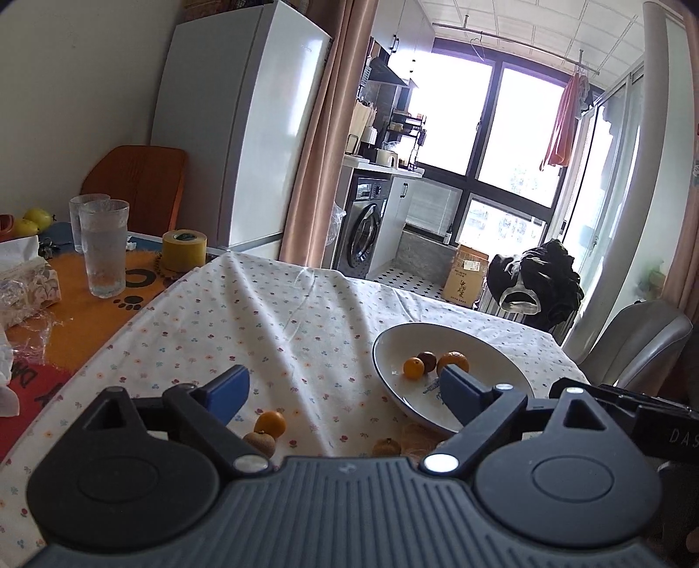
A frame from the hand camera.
[request] What's the distance from my viewpoint to pixel (121, 151)?
[A] 168.2 cm
[B] 93.2 cm
[reply] B
[request] What's the depth of pixel (351, 451) in this frame?
[A] 12.6 cm
[B] 26.6 cm
[reply] B
[request] Which of the two, pixel (522, 152) or pixel (519, 414), is further from the camera?
[A] pixel (519, 414)
[B] pixel (522, 152)
[reply] B
[request] If I'm looking through this camera, how far away is pixel (335, 115)?
[A] 64.3 cm
[B] 34.8 cm
[C] 118.9 cm
[reply] C
